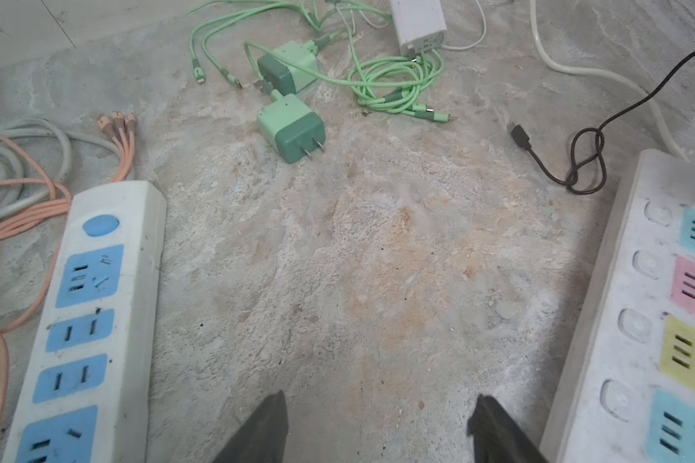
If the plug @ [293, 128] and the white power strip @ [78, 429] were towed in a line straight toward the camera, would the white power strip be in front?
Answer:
yes
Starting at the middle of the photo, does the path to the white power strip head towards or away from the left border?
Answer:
towards
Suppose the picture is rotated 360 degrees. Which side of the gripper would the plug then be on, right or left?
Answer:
left
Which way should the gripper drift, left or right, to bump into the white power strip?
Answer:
left
